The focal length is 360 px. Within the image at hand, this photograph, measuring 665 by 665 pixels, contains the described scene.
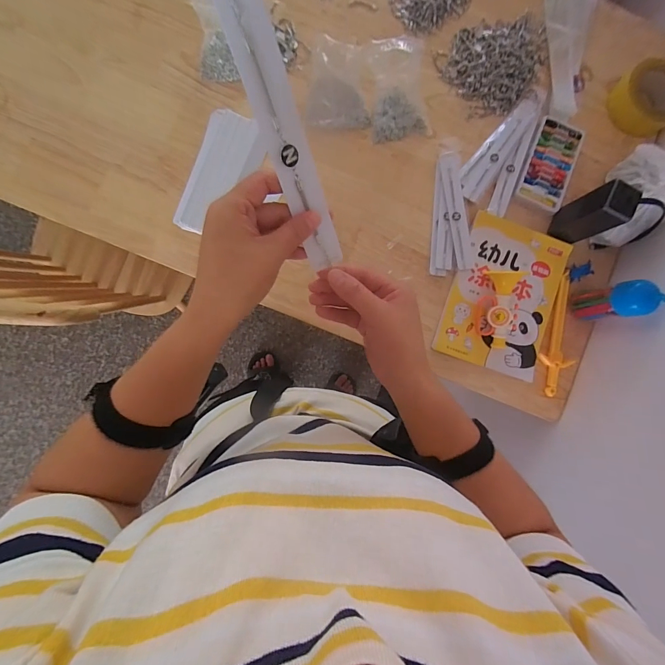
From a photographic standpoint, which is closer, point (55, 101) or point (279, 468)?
point (279, 468)

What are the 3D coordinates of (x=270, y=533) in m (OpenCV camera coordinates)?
(-0.036, 0.116, 0.206)

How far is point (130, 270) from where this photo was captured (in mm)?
855

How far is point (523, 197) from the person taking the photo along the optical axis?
0.634 metres

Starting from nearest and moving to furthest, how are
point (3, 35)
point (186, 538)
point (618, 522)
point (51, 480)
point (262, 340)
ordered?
point (186, 538)
point (51, 480)
point (618, 522)
point (3, 35)
point (262, 340)

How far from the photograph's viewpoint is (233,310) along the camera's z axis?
261 mm

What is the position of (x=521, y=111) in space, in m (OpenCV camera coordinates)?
(0.343, -0.401, 0.649)

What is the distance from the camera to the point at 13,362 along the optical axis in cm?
121.3

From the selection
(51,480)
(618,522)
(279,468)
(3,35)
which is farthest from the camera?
(3,35)

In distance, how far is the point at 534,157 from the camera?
64.3cm

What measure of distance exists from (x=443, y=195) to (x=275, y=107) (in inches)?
18.08

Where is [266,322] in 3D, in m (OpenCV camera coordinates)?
(-0.236, -0.034, 1.280)

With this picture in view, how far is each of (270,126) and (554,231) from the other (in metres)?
0.592

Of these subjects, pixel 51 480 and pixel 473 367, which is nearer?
pixel 51 480

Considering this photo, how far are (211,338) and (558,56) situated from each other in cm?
82.8

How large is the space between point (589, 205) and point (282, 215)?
530 millimetres

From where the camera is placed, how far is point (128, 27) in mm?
592

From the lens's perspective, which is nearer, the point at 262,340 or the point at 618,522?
the point at 618,522

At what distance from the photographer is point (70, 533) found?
0.228 m

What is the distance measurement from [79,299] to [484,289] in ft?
2.305

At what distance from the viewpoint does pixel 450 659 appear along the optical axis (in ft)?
0.555

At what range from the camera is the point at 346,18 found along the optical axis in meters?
0.632

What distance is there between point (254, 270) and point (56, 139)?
557 millimetres
